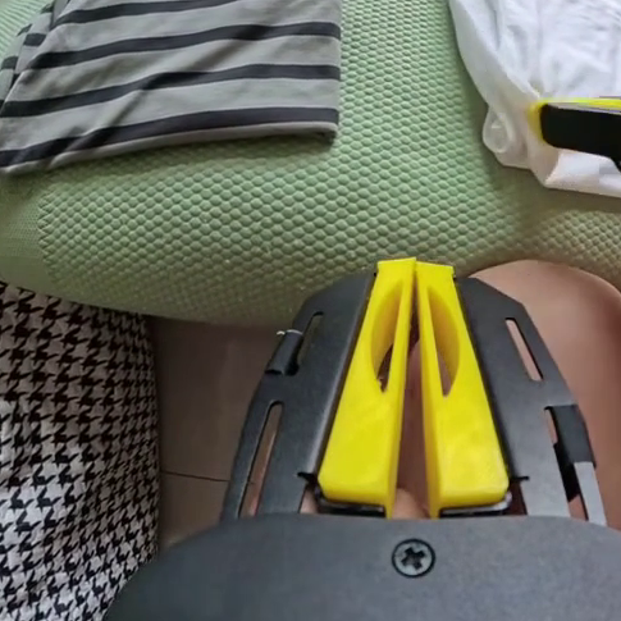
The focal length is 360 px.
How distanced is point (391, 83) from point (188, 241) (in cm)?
17.3

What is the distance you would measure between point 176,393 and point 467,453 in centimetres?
67.1

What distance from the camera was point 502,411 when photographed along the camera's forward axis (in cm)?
6.8

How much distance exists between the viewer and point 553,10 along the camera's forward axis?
0.206m

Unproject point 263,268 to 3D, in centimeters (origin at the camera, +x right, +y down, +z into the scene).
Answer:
(-3.1, -2.6, 23.2)

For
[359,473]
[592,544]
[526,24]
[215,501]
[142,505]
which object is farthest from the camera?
[215,501]

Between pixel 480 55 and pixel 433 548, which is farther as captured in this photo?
pixel 480 55

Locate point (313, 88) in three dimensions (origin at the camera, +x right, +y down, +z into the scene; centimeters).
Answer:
(-0.6, -14.2, 21.0)

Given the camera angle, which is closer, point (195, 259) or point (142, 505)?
point (195, 259)

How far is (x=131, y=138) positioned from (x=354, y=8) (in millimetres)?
194

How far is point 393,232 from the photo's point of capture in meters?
0.217

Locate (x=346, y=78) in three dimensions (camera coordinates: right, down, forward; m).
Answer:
(0.017, -0.162, 0.222)

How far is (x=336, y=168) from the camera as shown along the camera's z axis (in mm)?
216

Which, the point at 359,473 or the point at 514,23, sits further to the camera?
the point at 514,23

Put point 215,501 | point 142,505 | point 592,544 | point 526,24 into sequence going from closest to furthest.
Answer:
point 592,544 < point 526,24 < point 142,505 < point 215,501

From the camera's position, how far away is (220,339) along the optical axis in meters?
0.664

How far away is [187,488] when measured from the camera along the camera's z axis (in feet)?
2.108

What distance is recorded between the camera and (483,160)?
209mm

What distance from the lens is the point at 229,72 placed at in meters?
0.211

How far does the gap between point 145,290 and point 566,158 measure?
0.309m

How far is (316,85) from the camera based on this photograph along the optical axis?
0.688 feet

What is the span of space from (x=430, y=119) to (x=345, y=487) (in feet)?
0.767

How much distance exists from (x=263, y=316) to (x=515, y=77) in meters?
0.240
